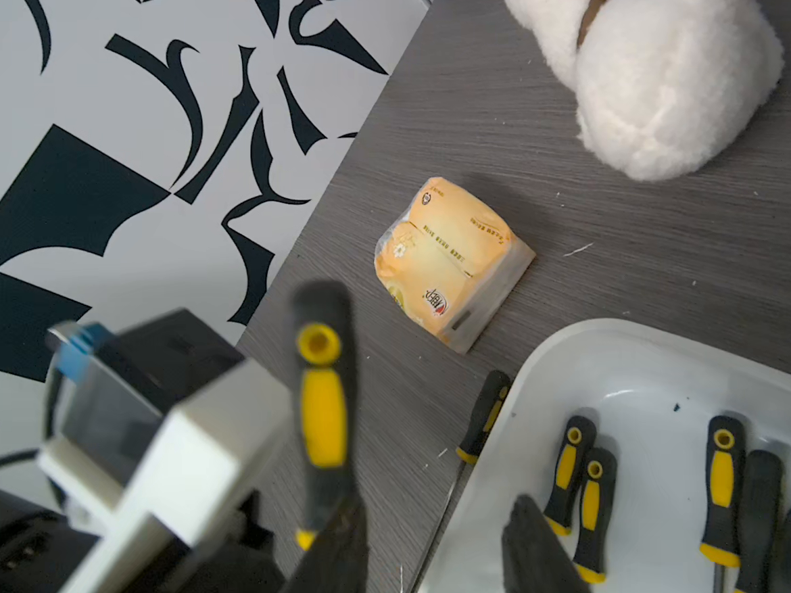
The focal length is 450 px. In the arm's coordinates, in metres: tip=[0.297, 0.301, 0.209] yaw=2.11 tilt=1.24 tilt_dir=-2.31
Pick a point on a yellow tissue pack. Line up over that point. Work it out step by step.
Yellow tissue pack: at (455, 260)
Spot straight below the gripper: (445, 516)
Error right in the picture ≈ -0.110 m (as if seen from straight overhead; perspective puts the point's pixel right of the landing spot)
Error up in the picture ≈ 0.203 m
Picture right, in the arm's axes = (cos(yaw), sin(yaw)) = (cos(2.11), sin(2.11)) = (-0.513, 0.858)
Picture up, in the arm's axes = (-sin(yaw), cos(yaw)) = (-0.858, -0.513)
Move = error right × picture right + error up × picture up = -0.110 × (-0.513, 0.858) + 0.203 × (-0.858, -0.513) = (-0.118, -0.199) m
New position = tip + move = (0.297, 0.301) + (-0.118, -0.199) = (0.179, 0.102) m
Length of the move = √((-0.118)² + (-0.199)²) = 0.231 m
Lined up before the move (within 0.02 m)? 0.231 ≥ 0.02, so no
